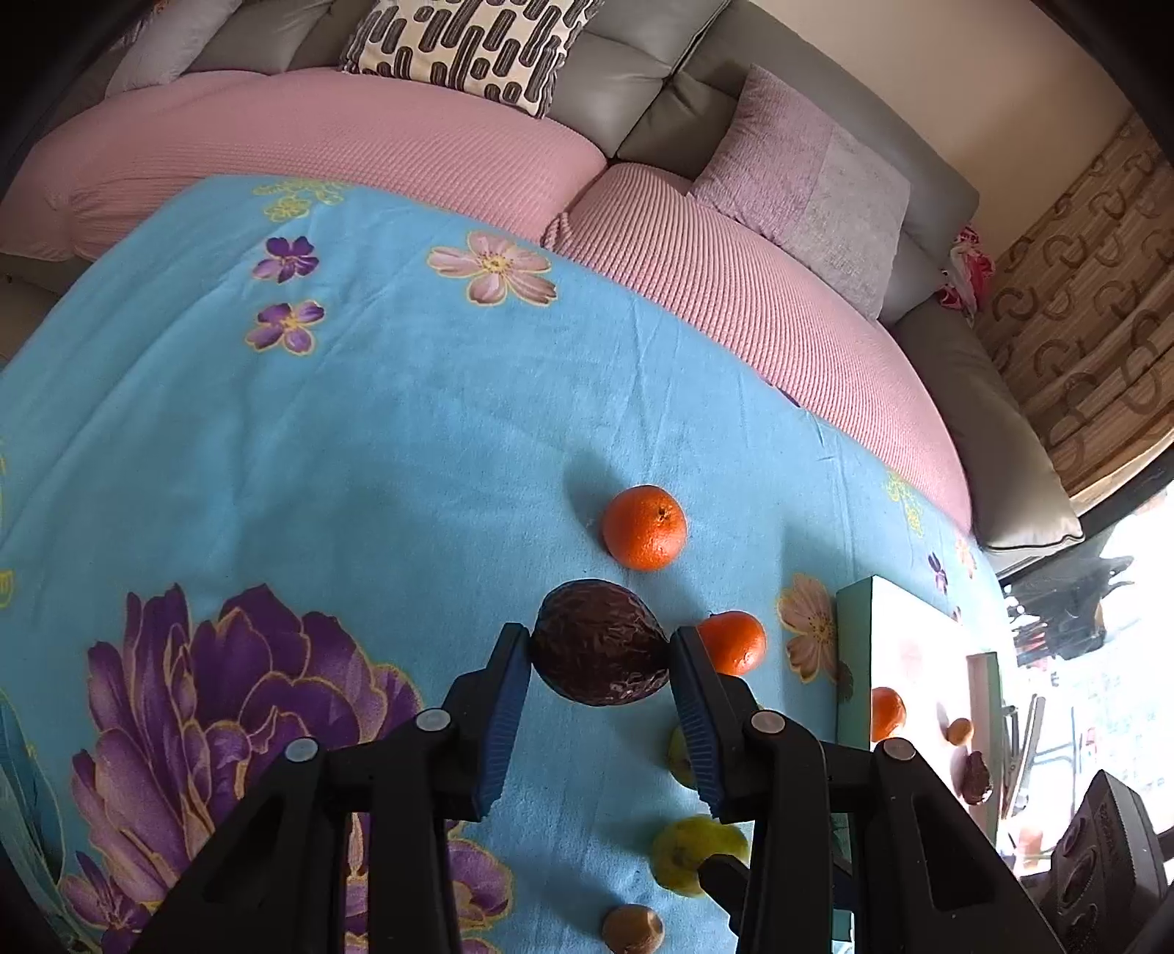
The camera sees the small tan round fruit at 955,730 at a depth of 258 millimeters.
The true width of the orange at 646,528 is 38 millimeters.
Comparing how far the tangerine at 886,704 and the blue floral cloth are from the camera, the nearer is the blue floral cloth.
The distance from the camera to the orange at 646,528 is 192 millimeters.
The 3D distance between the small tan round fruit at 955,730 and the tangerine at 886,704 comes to 159 millimeters.
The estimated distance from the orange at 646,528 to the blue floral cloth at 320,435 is 146 millimeters.
